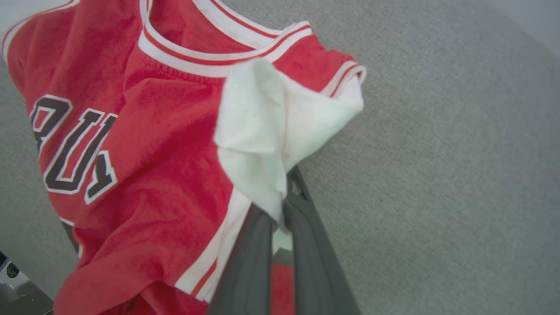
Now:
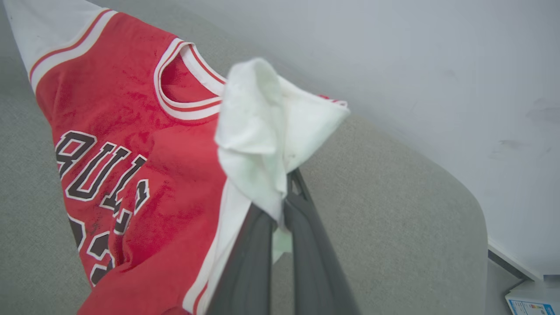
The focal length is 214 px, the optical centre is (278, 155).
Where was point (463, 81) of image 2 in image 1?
out of view
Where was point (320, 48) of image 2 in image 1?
out of view
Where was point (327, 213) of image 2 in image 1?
[433, 131]
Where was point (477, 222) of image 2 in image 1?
out of view
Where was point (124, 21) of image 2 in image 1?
out of view
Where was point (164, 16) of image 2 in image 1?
out of view
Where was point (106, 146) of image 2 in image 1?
moved
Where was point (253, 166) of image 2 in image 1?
moved
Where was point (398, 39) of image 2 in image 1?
out of view
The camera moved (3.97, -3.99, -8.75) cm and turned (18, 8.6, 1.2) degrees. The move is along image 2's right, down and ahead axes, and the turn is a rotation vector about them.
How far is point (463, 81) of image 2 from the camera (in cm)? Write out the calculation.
Same point in image 1: out of view, so can't triangulate
Depth ≈ 40.4 cm
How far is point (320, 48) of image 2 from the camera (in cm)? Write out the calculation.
Same point in image 1: out of view, so can't triangulate
Depth ≈ 51.2 cm
